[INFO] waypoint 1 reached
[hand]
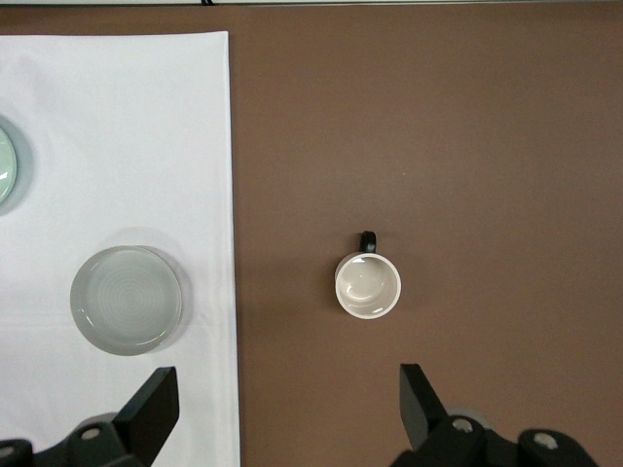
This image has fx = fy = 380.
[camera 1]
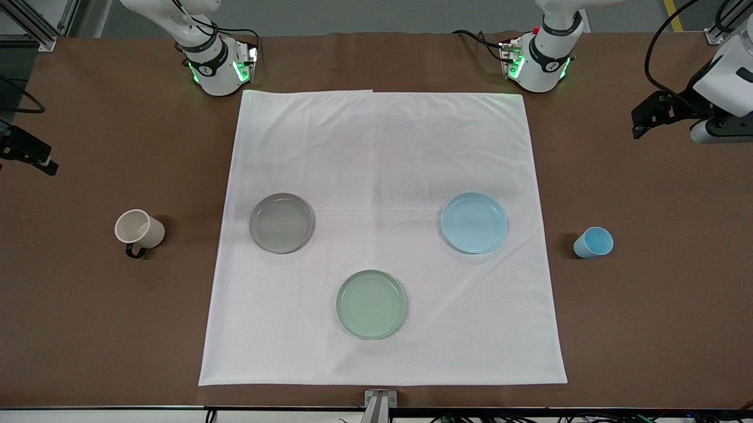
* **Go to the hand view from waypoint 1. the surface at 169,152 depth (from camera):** 0.619m.
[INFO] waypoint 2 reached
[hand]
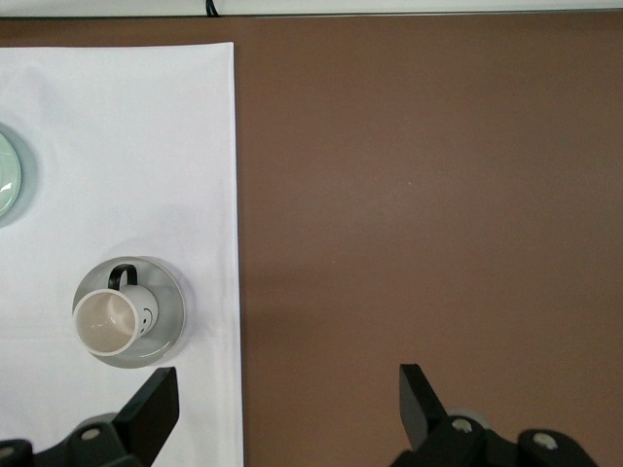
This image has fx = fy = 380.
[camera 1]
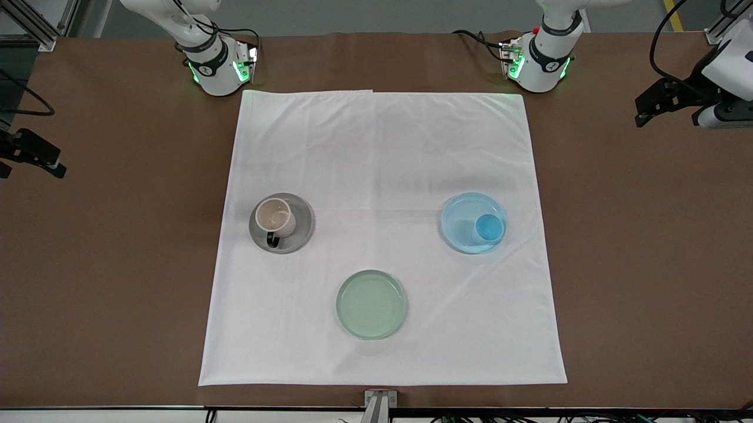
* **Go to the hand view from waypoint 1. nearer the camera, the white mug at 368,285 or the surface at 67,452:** The surface at 67,452.
